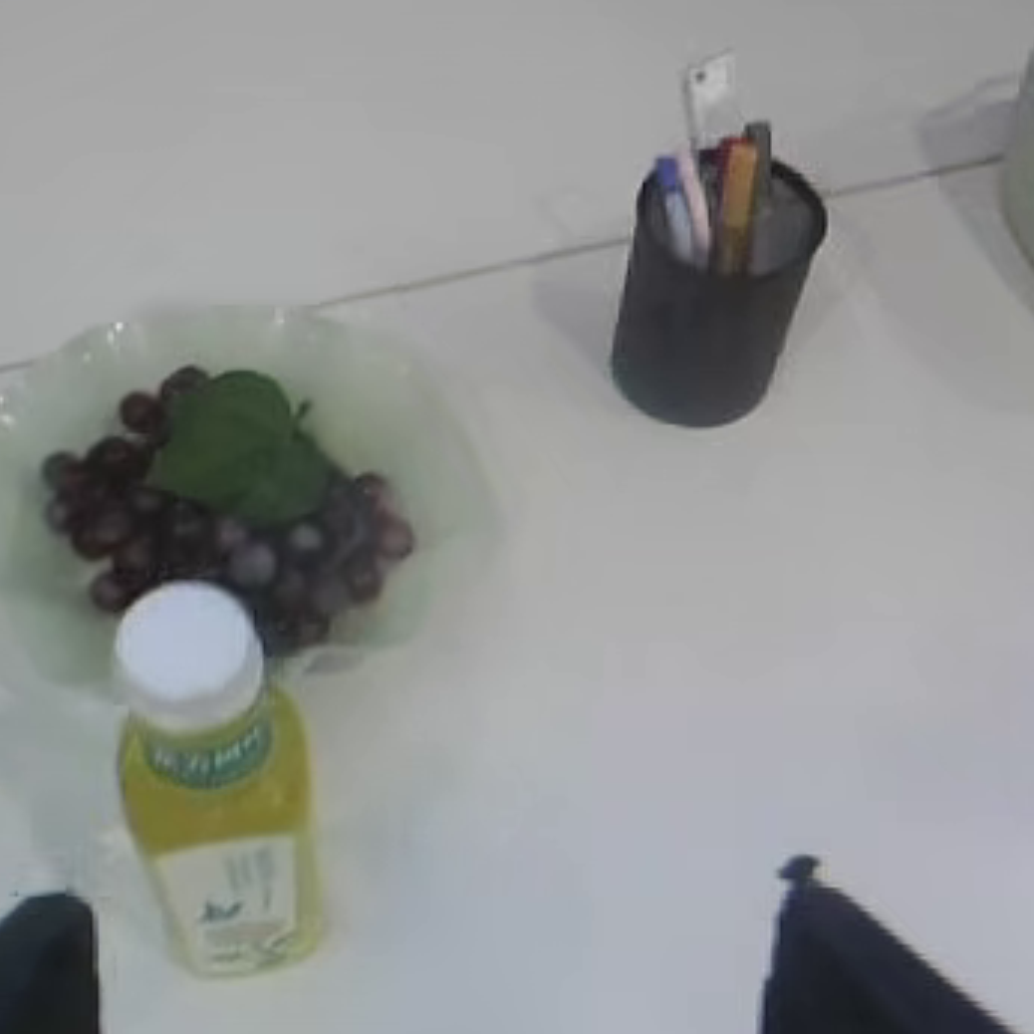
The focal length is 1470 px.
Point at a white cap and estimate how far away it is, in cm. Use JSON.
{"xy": [192, 673], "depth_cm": 40.4}
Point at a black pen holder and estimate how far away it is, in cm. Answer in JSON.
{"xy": [703, 330], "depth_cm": 66.6}
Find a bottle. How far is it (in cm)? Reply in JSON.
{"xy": [216, 793], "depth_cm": 44.8}
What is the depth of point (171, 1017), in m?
0.558
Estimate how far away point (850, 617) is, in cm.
66.0
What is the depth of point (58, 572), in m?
0.632
